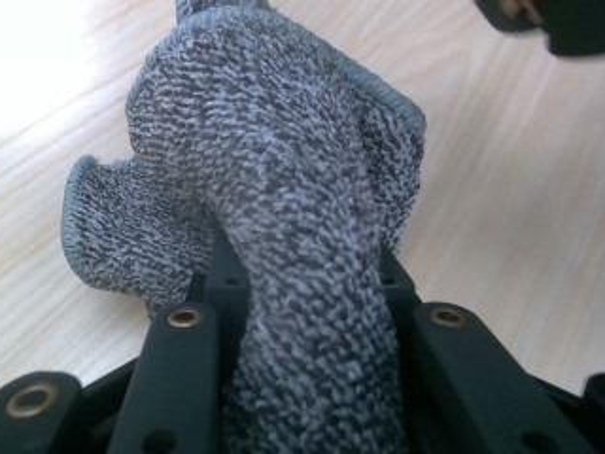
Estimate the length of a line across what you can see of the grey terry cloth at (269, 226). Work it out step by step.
Physical size ≈ 9.1 cm
Edge pixels: (65, 215), (397, 234)
Size in the image = sqrt((397 - 65)^2 + (234 - 215)^2) = 333 px
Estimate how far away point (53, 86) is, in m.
0.204
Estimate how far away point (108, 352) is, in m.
0.149
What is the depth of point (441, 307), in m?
0.076
